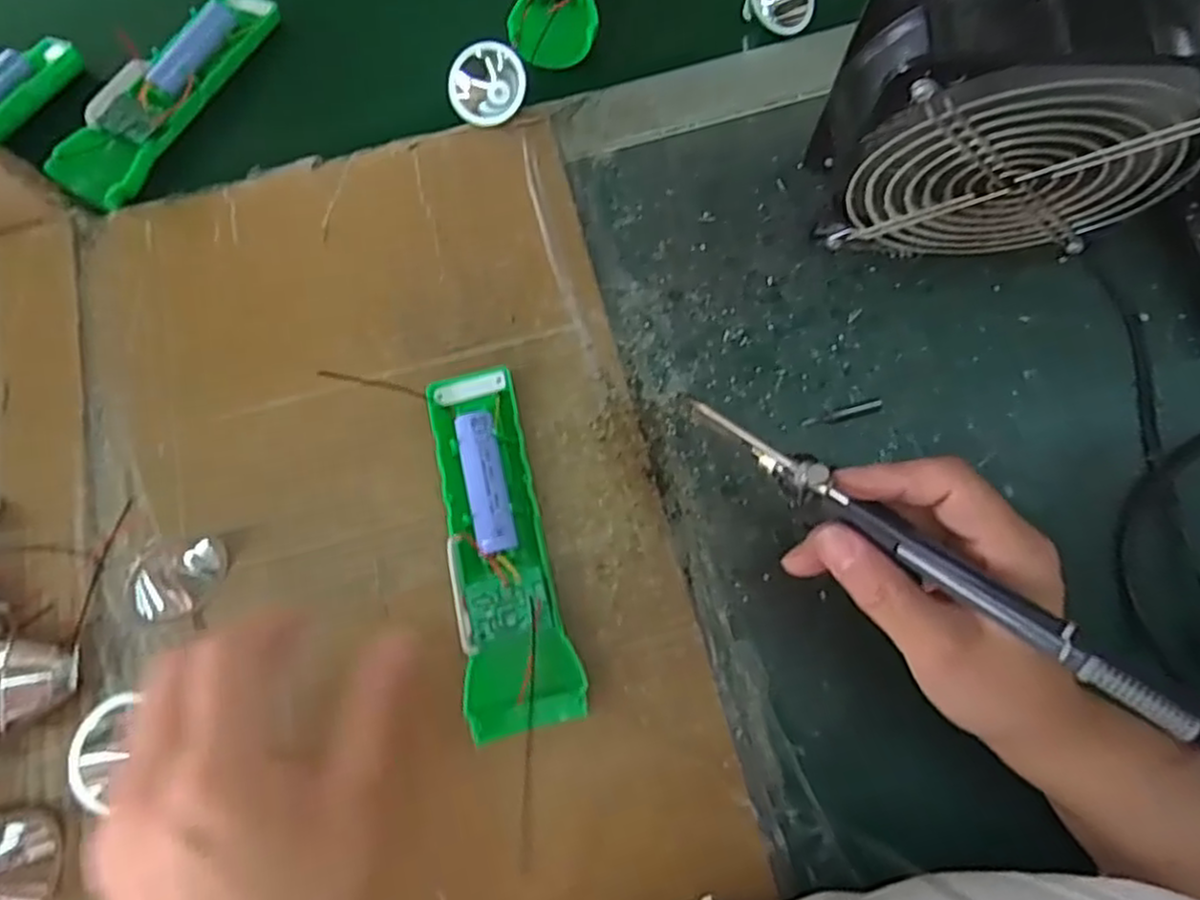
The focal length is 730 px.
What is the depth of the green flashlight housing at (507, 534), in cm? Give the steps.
Endpoints: (447, 378), (536, 728)
Physical size ≈ 16.4 cm
Apparent size = √((536 - 447)² + (728 - 378)²) = 361 px
Depth = focal length × physical size / apparent size = 730 × 16.4 / 361 = 33.2 cm
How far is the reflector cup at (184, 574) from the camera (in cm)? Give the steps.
Endpoints: (128, 575), (225, 575)
Physical size ≈ 4.5 cm
Apparent size = 225 - 128 = 97 px
Depth = focal length × physical size / apparent size = 730 × 4.5 / 97 = 33.9 cm
